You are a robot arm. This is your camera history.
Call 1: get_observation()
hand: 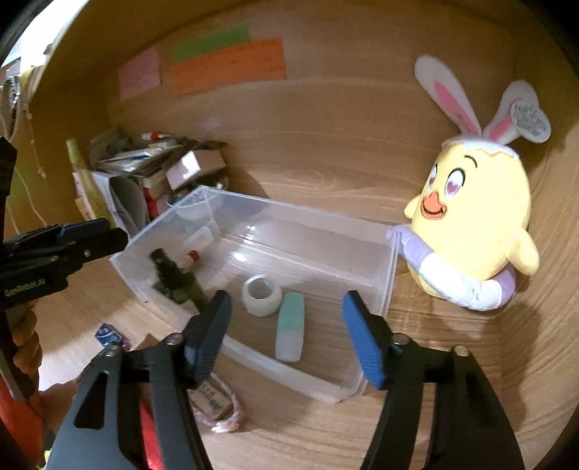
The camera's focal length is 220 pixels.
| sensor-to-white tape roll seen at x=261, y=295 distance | 22 cm |
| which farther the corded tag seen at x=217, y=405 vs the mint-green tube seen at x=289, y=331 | The mint-green tube |
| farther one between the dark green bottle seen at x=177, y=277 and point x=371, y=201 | Point x=371, y=201 |
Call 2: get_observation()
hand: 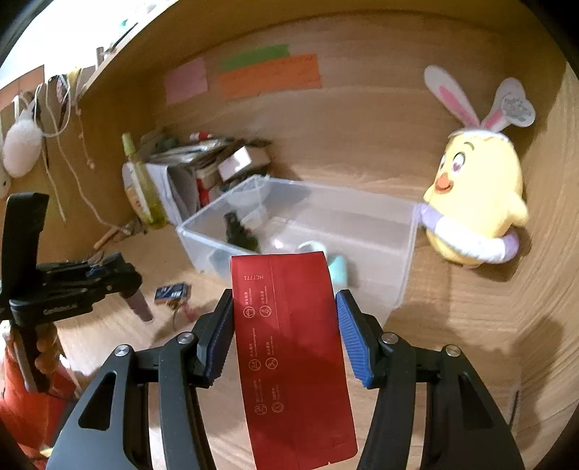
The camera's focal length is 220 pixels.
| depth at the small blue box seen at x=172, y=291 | 27 cm |
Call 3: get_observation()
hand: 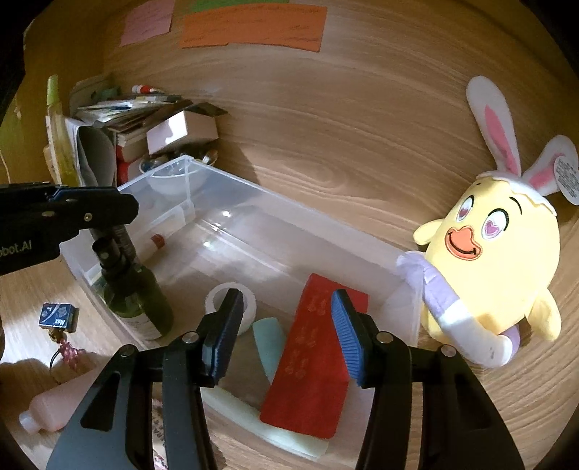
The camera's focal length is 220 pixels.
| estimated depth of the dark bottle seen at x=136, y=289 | 11 cm |
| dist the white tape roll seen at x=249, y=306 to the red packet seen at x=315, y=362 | 6 cm |
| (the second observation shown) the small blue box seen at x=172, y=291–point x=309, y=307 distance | 23 cm |
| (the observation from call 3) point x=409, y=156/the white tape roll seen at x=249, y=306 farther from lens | Point x=409, y=156 |
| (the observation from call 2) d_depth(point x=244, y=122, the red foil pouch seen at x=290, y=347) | 29 cm |
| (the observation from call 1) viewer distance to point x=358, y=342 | 9 cm |
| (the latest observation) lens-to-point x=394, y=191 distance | 24 cm |
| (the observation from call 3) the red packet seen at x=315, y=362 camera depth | 14 cm |
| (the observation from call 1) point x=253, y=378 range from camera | 17 cm |
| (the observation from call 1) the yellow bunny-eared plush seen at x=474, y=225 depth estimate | 13 cm |
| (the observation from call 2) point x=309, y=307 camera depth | 11 cm |
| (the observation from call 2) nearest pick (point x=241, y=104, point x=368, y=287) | Point x=368, y=287 |
